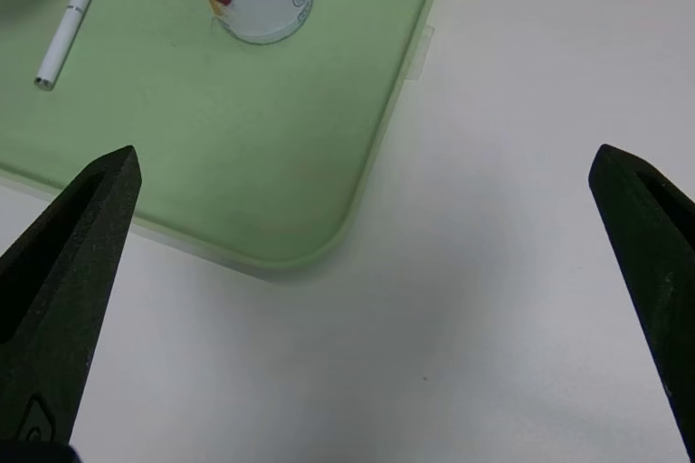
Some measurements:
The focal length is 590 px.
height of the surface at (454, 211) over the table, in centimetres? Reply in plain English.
It's 0.0 cm up.
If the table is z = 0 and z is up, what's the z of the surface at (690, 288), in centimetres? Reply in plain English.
Its height is 15.8 cm.
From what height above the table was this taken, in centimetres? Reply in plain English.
It's 25.0 cm up.
